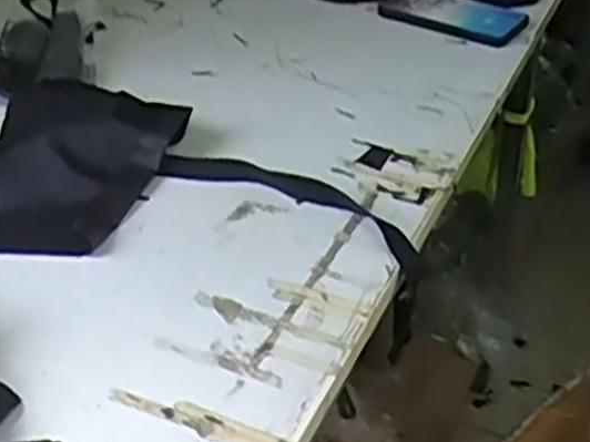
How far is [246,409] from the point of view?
0.533 metres

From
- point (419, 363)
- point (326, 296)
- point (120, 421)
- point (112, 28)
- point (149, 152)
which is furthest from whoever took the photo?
point (419, 363)

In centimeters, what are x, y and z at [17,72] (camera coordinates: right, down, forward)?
(-26.5, -14.2, 79.7)

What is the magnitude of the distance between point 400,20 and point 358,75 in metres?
0.147

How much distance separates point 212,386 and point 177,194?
20.9 cm

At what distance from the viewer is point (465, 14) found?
925mm

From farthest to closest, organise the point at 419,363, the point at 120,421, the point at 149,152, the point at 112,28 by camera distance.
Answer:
the point at 419,363
the point at 112,28
the point at 149,152
the point at 120,421

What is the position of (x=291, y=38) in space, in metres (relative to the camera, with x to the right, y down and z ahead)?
(-0.004, -0.200, 0.909)

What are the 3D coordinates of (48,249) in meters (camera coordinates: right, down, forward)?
(-0.191, 0.022, 0.648)

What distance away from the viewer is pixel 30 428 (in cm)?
52.8

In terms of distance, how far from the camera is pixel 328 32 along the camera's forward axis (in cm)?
90.1

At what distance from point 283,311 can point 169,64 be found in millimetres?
390

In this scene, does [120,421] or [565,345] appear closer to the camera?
[120,421]

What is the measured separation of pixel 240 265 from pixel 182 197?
0.103 meters

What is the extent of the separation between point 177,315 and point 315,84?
1.079ft

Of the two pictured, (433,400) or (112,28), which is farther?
(433,400)

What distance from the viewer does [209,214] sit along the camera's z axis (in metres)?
0.685

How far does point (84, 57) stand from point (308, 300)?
0.422 metres

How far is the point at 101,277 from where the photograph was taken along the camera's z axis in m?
0.630

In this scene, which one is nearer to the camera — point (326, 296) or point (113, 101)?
point (326, 296)

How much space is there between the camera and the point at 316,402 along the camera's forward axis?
0.536 meters

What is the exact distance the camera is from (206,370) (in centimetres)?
56.1

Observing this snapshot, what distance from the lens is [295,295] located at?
0.612 meters
